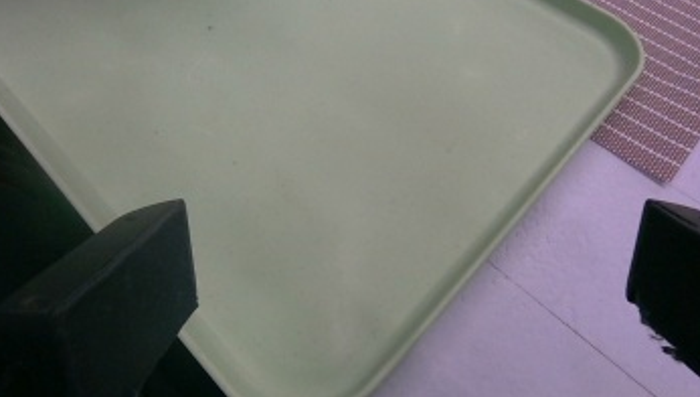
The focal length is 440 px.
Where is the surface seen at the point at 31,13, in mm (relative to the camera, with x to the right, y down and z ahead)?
(-186, -109, 261)

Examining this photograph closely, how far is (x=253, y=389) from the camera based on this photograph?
161mm

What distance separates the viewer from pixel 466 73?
23.2 cm

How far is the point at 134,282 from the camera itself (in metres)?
0.070

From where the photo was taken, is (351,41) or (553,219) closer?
(553,219)

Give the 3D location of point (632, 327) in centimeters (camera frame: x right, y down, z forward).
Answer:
(11.3, 5.1, 17.1)

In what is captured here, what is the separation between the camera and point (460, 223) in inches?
7.54

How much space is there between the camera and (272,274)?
183mm

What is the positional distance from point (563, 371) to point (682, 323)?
0.320ft

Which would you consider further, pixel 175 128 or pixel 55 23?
pixel 55 23

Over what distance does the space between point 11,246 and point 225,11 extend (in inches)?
6.44

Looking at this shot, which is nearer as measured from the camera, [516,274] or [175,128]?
[516,274]

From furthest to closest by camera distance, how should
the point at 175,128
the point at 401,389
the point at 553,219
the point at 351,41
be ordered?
the point at 351,41
the point at 175,128
the point at 553,219
the point at 401,389

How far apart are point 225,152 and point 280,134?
0.027 meters

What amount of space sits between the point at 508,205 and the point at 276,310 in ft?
0.361

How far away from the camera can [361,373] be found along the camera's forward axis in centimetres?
16.3

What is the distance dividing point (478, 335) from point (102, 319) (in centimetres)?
14.3

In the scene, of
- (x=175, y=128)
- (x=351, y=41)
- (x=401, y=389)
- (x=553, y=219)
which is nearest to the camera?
(x=401, y=389)

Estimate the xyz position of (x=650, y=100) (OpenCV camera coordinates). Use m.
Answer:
(0.161, -0.052, 0.225)

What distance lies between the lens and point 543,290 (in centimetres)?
17.9

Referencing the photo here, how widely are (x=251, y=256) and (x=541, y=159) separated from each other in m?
0.141

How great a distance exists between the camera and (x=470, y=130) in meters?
0.215

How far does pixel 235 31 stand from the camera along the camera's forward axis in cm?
25.1
